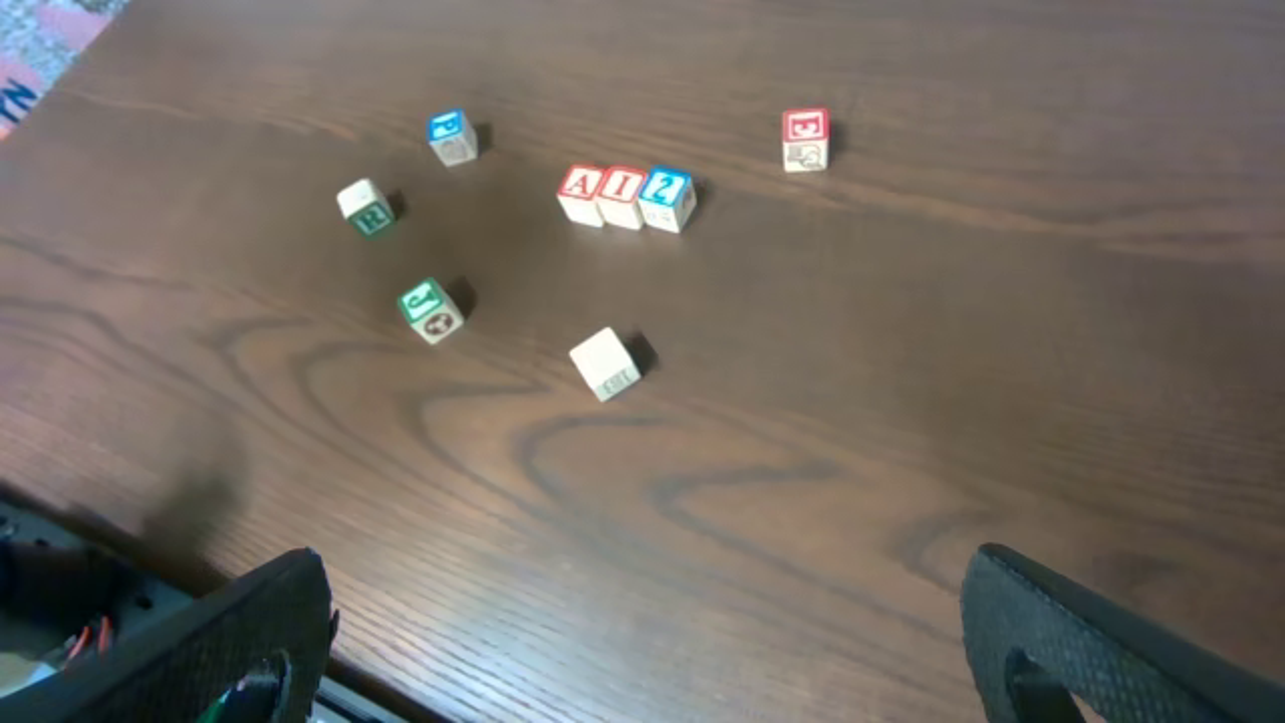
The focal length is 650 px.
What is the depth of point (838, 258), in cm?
43.1
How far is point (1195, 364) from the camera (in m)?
0.351
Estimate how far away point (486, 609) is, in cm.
38.6
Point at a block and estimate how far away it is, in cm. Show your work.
Pixel: (599, 358)
Opposite edges: (588, 338), (622, 388)
Span in pixels = √((622 - 588)² + (388 - 338)²) = 60 px
Actual span ≈ 3.8 cm
Distance = focal length · actual span / span in pixels = 650 · 3.8 / 60 = 41.2 cm
